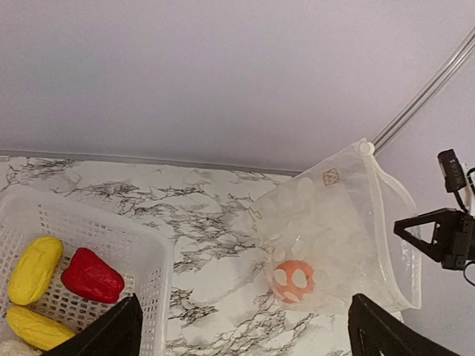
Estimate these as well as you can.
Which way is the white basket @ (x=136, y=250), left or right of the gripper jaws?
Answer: Left
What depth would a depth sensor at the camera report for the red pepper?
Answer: 28 centimetres
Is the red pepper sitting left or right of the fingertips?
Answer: Left
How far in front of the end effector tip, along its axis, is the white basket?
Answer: 21 centimetres
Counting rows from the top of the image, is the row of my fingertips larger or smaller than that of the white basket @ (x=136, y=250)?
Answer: Larger
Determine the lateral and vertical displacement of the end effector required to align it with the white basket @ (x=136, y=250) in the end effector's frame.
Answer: 16 centimetres left, 15 centimetres down
